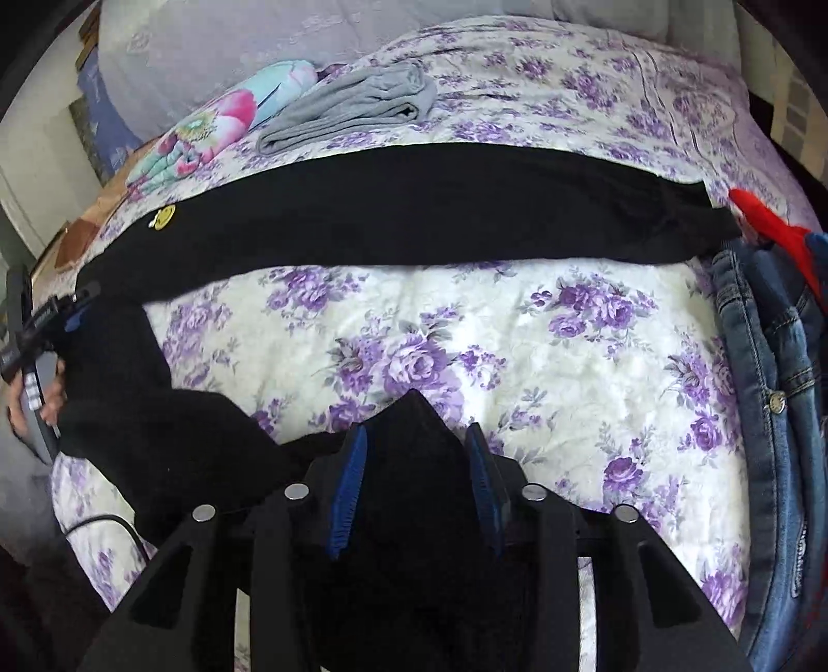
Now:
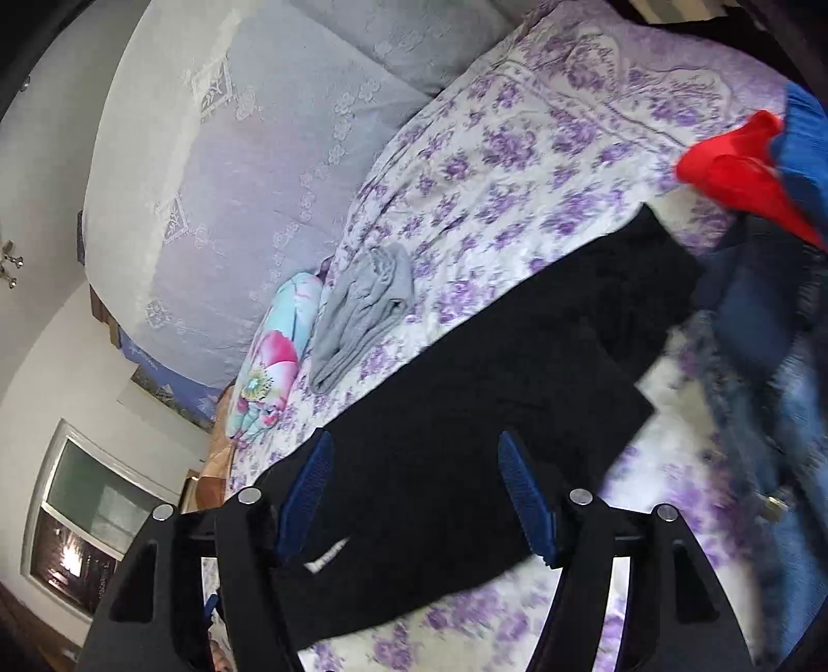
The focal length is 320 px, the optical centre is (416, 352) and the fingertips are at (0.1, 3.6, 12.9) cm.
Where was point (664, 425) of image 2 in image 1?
[677, 305]
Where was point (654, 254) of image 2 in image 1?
[698, 208]
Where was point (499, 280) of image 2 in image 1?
[537, 142]
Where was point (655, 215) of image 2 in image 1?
[706, 193]
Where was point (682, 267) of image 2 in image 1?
[724, 222]
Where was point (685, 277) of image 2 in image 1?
[724, 229]
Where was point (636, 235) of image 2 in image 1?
[687, 194]
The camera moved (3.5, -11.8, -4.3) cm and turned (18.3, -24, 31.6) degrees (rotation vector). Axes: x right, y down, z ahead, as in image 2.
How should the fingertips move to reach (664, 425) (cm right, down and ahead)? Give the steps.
In image 1: (677, 305)
Lens distortion: too large to triangulate
Estimated depth ≈ 12.3 cm
Right of the camera ≈ 12.6 cm
Down from the camera ≈ 3.7 cm
From the fingertips = (right, down, depth) - fingertips = (12.6, 3.7, 12.3) - (0.1, 3.6, 12.9) = (12.5, 0.1, -0.6) cm
Would the fingertips close on that exact spot? no
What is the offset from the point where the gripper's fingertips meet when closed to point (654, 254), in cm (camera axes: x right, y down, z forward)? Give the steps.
In image 1: (698, 208)
Lens distortion: too large to triangulate
Estimated depth ≈ 15.6 cm
Right of the camera ≈ 15.3 cm
Down from the camera ≈ -6.3 cm
From the fingertips = (right, down, depth) - fingertips = (15.3, -6.3, 15.6) - (0.1, 3.6, 12.9) = (15.2, -9.9, 2.7) cm
Would the fingertips close on that exact spot? no
